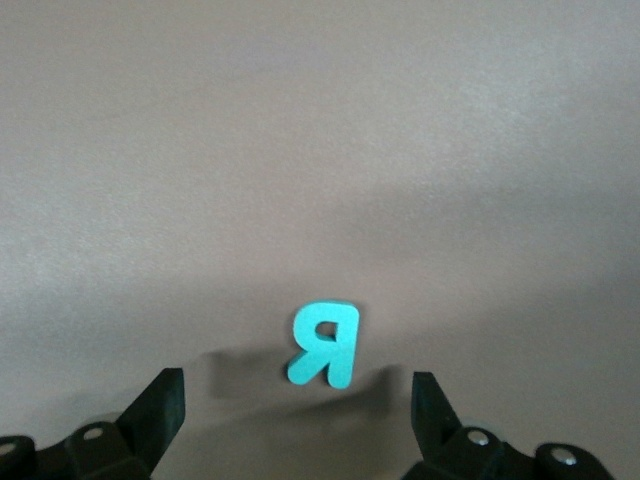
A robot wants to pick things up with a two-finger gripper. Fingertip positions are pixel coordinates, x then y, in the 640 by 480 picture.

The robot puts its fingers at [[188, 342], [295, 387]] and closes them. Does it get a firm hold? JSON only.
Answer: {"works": false, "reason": "slips"}

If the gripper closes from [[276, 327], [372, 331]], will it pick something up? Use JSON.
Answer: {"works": true}

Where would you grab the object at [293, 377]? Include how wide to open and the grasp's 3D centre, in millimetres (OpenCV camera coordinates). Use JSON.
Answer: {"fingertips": [[251, 317], [393, 366]], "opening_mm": 62, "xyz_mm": [0, 40, 158]}

